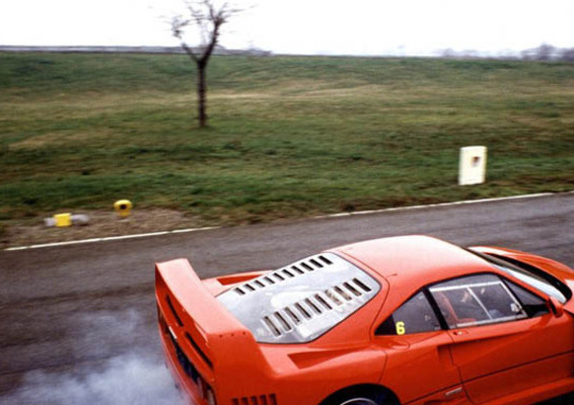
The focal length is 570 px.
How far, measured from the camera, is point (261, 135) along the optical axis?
19.9 metres

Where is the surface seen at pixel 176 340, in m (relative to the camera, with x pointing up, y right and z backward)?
(-0.92, -0.74, -3.86)

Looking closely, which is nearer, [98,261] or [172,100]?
[98,261]

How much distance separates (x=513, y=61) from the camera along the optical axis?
48.2m

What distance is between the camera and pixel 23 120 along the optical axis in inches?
1021

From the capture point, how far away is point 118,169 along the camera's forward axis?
597 inches

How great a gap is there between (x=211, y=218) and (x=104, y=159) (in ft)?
24.6

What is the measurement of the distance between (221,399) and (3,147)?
1820 centimetres

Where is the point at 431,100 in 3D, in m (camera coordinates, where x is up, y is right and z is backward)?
(5.48, 7.76, -30.13)

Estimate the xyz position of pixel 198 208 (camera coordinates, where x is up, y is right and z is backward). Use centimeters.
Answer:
(-12, -167, -1100)

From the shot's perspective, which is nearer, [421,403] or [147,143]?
[421,403]

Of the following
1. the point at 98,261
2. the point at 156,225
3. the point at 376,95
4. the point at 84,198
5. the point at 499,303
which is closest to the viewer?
the point at 499,303

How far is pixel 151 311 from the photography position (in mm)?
6219

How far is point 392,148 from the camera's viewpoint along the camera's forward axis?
57.8 feet

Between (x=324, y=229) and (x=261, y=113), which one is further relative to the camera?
(x=261, y=113)

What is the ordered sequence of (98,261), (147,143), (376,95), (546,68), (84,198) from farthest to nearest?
(546,68) → (376,95) → (147,143) → (84,198) → (98,261)

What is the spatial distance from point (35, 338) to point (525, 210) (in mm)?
8204

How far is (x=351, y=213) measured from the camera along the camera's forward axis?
410 inches

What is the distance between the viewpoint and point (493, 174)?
13.7 m

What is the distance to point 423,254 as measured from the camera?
4031 mm

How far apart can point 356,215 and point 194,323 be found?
6997 mm

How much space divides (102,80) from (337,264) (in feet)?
129

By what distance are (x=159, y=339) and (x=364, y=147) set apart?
13082mm
